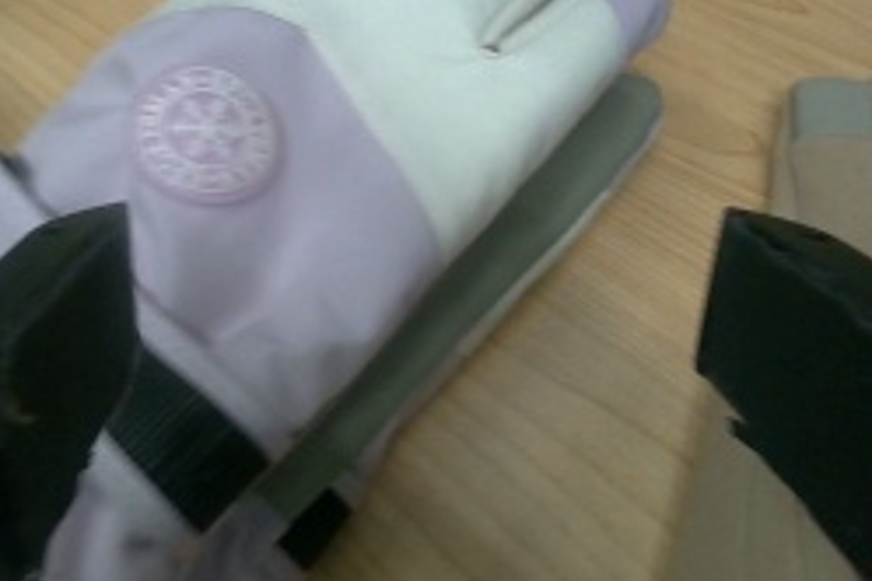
In photo terms, if a rope tied to the round embossed logo is pulled leftwards, does the round embossed logo move away from the centre or toward the centre?
Answer: Away from the centre
Measured horizontally, which side edge of the photo is a shorter distance from the round embossed logo: right or left?
Answer: Left
